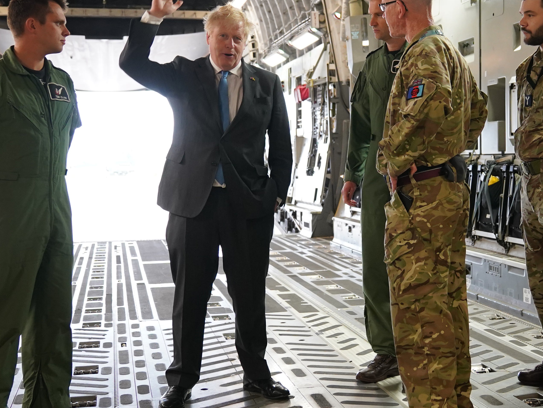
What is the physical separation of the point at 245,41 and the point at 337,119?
24.9ft

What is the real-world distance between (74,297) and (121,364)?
2441 millimetres

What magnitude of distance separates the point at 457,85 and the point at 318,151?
30.2ft

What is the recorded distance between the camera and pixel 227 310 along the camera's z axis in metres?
5.98

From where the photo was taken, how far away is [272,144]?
382 cm

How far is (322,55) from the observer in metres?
11.8

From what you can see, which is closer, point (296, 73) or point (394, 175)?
point (394, 175)

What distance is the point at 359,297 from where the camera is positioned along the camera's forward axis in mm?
6472

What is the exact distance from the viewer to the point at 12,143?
3.12m

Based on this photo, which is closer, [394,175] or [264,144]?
[394,175]

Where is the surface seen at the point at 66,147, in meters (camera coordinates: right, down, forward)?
(-0.98, -0.27, 3.39)

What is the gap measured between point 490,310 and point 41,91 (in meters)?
4.21

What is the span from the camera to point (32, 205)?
3.14m

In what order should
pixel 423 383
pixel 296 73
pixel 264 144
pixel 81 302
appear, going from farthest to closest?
1. pixel 296 73
2. pixel 81 302
3. pixel 264 144
4. pixel 423 383

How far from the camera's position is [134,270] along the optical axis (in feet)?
27.6

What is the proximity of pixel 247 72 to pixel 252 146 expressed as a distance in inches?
15.8

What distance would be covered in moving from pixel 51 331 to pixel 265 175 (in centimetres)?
131

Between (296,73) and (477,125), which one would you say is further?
(296,73)

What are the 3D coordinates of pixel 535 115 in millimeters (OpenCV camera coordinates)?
(1467, -488, 3708)

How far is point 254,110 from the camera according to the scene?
369 centimetres

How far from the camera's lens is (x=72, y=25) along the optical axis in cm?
1845

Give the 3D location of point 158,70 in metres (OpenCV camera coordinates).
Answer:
(-0.57, -0.69, 3.56)

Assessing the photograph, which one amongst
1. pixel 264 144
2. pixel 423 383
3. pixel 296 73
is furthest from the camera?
pixel 296 73
